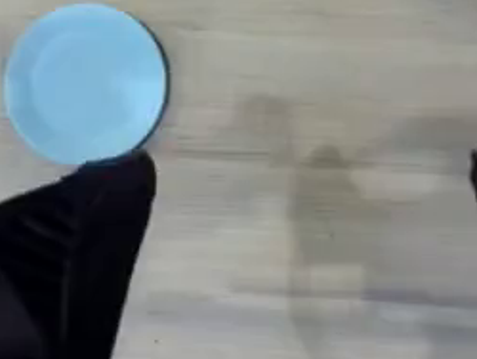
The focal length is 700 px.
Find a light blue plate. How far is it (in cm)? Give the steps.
Location: (84, 81)
Edge pixels: (2, 84), (168, 84)
Apparent span = 168 - 2 = 166 px
Real span ~ 11.9 cm
Depth = focal length * real span / apparent span = 700 * 11.9 / 166 = 50.2 cm
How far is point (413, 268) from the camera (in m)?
0.47
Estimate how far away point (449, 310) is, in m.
0.47
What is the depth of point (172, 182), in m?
0.49
